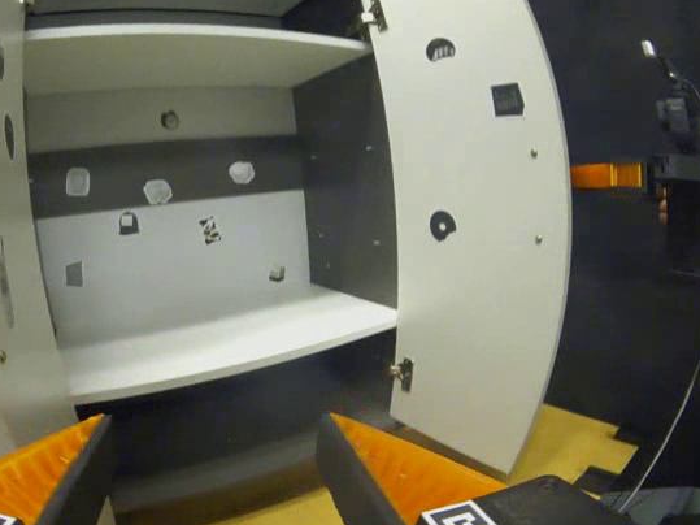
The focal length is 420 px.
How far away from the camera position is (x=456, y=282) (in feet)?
1.719

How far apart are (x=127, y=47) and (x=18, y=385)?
0.452 m

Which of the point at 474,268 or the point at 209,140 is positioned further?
the point at 209,140

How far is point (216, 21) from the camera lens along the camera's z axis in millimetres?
633

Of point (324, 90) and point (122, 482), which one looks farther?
point (324, 90)

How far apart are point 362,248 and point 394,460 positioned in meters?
0.572

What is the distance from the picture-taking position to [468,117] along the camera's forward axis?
0.454m

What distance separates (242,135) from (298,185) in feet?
0.505

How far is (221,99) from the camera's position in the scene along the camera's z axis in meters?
0.668

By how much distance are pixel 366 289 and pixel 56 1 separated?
2.457 feet

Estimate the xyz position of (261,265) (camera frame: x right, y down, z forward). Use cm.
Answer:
(-16.4, 0.7, 76.5)

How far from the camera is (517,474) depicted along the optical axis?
24.68 inches

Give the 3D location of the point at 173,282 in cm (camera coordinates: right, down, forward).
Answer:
(-29.8, 4.2, 66.0)

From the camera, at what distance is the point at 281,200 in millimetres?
769

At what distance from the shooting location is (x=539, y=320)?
0.431m

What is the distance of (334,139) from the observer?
681 millimetres

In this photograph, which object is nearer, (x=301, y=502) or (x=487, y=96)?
(x=487, y=96)

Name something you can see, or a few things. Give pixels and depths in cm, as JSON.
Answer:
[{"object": "cabinet", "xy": [217, 346], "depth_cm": 51.5}]
